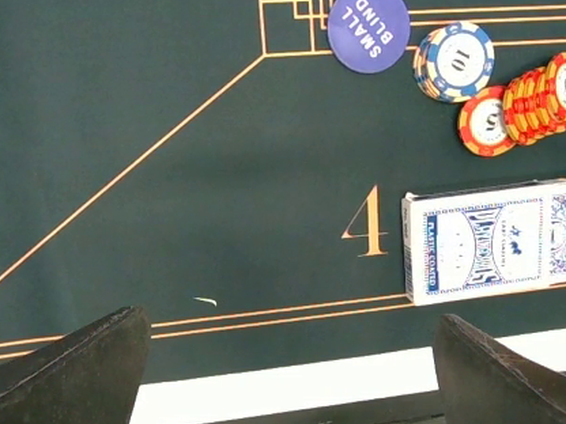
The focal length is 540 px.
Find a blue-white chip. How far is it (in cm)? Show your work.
Location: (455, 60)
Endpoints: (459, 22), (459, 99)
Apparent size = 99 - 22 = 77 px
Real size ≈ 4.2 cm
Depth = focal length · real size / apparent size = 540 · 4.2 / 77 = 29.5 cm
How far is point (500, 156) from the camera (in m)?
0.335
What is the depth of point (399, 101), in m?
0.316
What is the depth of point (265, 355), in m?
0.344
